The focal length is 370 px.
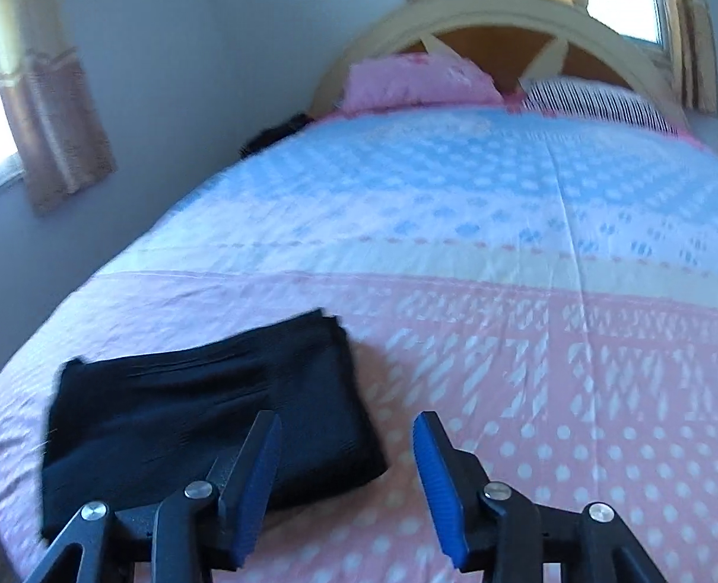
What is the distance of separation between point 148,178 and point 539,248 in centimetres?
155.8

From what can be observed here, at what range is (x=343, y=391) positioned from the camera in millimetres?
220

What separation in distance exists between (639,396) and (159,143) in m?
1.789

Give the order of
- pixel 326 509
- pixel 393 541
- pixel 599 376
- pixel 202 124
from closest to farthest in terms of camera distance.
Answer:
pixel 393 541 → pixel 326 509 → pixel 599 376 → pixel 202 124

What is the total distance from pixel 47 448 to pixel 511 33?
6.145 ft

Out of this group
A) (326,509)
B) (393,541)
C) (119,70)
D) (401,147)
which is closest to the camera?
(393,541)

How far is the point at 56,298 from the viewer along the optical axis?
0.988 meters

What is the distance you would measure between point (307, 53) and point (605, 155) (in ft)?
5.202

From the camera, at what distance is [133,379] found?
0.253 metres

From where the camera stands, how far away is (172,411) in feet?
0.753

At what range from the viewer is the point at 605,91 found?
995 mm

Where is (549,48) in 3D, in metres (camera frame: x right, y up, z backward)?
(0.838, 1.092, -1.172)

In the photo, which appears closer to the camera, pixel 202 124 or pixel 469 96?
pixel 469 96

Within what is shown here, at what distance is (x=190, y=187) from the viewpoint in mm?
1600

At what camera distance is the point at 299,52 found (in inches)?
63.50

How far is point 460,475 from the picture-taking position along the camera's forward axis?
7.5cm

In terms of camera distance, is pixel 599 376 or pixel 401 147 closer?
pixel 599 376

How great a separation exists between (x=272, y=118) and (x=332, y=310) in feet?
6.292

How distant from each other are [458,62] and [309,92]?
35.03 inches

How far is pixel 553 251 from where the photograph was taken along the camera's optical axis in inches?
14.01

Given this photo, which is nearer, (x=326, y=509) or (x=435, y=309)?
(x=326, y=509)

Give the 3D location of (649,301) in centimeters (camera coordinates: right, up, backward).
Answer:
(27.7, -0.2, -26.5)

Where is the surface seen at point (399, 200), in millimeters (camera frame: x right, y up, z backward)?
(60, 134, -520)
